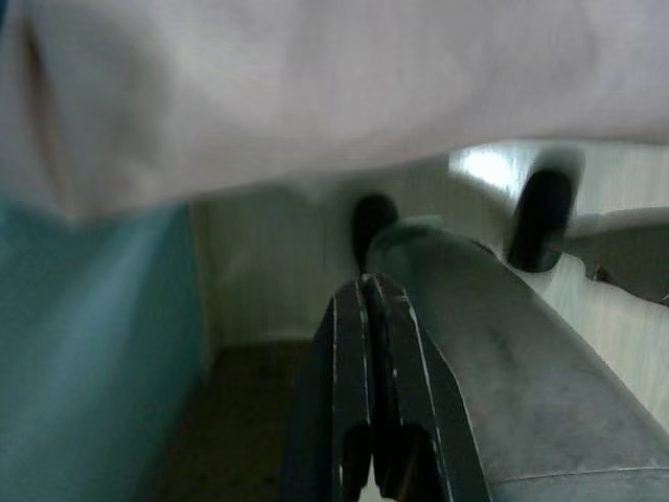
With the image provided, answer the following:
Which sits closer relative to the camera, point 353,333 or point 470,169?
point 353,333

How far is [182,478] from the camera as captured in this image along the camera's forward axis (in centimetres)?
39.0

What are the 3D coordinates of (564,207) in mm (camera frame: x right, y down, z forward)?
(306, -56, 560)

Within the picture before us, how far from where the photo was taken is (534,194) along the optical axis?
0.569 meters

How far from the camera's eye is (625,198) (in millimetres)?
623

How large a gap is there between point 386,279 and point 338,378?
0.032 metres

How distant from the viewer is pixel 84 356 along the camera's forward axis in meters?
0.272

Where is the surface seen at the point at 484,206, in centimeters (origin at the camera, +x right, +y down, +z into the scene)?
(22.3, -6.5, 63.3)

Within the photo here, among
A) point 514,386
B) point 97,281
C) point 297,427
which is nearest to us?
point 297,427

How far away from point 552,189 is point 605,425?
0.504 metres

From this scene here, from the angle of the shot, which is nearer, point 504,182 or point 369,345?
point 369,345

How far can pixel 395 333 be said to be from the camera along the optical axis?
0.257 ft

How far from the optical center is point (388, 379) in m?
0.072

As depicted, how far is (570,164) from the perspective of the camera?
0.615 m

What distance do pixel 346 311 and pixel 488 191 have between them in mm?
592

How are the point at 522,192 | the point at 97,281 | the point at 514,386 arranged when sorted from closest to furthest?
1. the point at 514,386
2. the point at 97,281
3. the point at 522,192

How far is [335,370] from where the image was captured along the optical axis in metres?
0.075

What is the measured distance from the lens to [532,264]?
0.578 meters

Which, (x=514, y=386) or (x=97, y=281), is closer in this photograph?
(x=514, y=386)

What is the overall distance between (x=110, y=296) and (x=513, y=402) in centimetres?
27.7

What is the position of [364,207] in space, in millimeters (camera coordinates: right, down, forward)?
(42, -62, 627)
